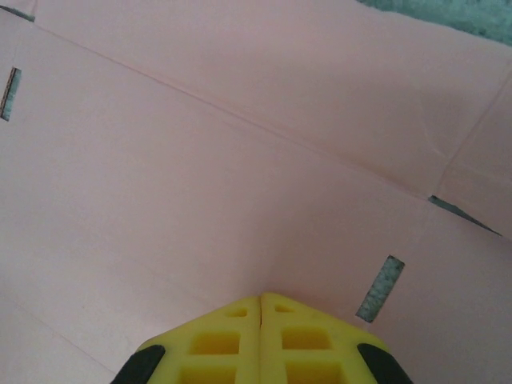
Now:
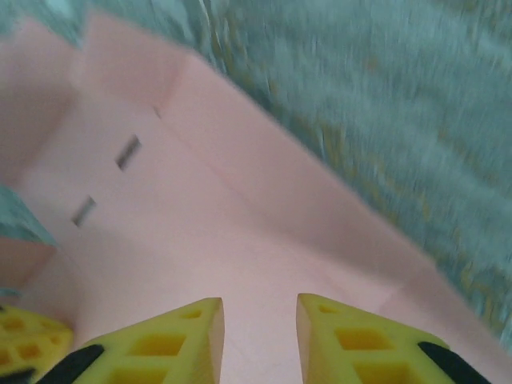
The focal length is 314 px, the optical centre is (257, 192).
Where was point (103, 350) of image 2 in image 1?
on the gripper
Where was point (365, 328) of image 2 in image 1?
on the gripper
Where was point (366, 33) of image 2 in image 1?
out of view
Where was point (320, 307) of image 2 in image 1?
on the gripper
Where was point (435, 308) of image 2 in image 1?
out of view
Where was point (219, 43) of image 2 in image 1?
out of view
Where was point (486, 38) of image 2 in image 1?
out of view
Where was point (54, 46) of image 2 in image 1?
out of view
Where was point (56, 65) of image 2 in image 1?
out of view
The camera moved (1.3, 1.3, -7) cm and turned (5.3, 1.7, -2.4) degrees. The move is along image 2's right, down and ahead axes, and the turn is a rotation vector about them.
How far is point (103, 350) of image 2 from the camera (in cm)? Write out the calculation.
Same point in image 1: it moves with the camera, so can't triangulate
Depth by eye ≈ 6.3 cm
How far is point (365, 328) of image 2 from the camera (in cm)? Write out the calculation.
Same point in image 1: it moves with the camera, so can't triangulate
Depth by eye ≈ 7.1 cm
